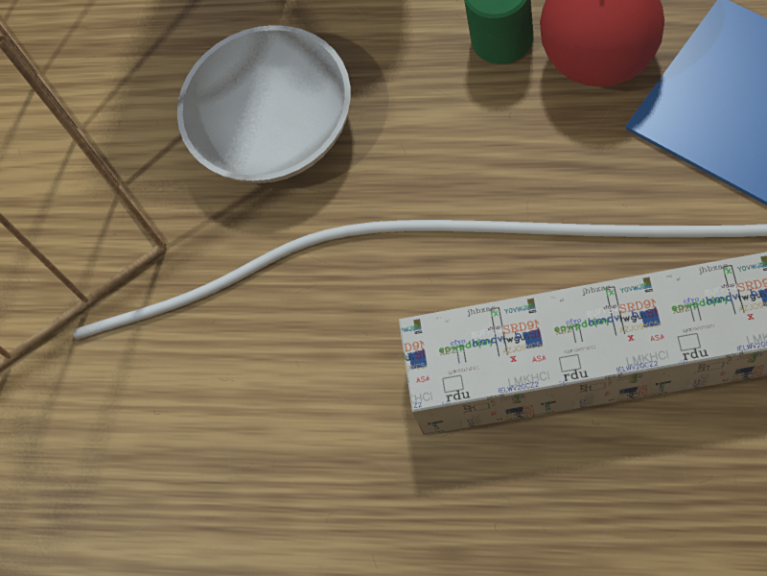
<question>What's the z-distance of the point at (621,356) from the camera (centimetres)?</question>
<answer>54.4</answer>
<question>What's the z-distance of the bowl located at (264,104) from the camera (centimetres)?</question>
<answer>66.5</answer>
<question>What's the z-distance of the point at (703,186) from the camera (centimetres)?</question>
<answer>61.2</answer>
<question>What's the z-distance of the point at (233,169) from the camera (centimetres)?</question>
<answer>64.4</answer>
